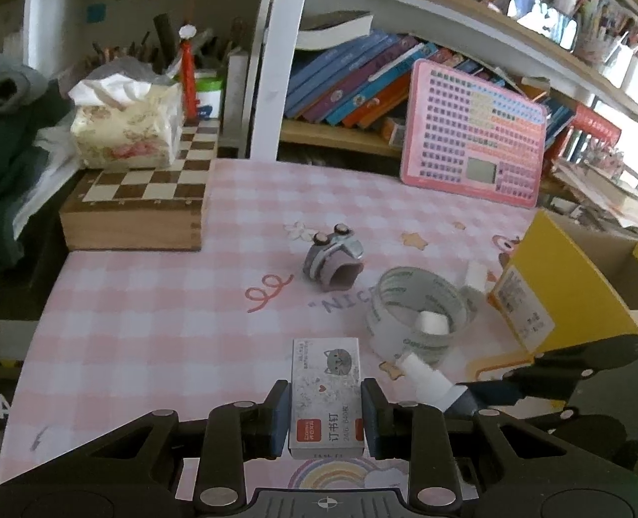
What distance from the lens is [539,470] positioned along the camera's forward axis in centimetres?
5.6

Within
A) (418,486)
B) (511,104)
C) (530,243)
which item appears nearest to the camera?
(418,486)

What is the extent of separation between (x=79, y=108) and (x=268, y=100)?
26.5cm

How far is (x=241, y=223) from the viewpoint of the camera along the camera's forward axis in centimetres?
40.6

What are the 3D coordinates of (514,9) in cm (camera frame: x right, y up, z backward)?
(33.0, 44.7, -47.3)

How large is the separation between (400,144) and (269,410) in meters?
0.577

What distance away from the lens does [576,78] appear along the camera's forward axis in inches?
24.54

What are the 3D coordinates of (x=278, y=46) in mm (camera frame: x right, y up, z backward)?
(-57, 292, -448)

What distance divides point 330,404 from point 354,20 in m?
0.543

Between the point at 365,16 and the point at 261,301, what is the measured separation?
45.8 cm

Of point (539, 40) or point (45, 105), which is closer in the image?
point (45, 105)

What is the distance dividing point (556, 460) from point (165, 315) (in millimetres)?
287

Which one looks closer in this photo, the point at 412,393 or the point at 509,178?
the point at 412,393

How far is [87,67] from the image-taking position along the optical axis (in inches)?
21.38

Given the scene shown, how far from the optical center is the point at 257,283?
33.5 centimetres

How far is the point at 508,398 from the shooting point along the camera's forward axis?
206mm

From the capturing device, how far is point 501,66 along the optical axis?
0.713 meters

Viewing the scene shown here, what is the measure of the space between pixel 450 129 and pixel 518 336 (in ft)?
1.258

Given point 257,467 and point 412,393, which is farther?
point 412,393

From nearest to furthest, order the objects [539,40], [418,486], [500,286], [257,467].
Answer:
[418,486] < [257,467] < [500,286] < [539,40]

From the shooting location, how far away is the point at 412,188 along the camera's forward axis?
583mm

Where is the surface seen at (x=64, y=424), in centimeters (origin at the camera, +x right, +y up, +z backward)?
(-17.4, -10.5, -18.8)

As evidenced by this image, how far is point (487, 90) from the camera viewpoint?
22.66 inches
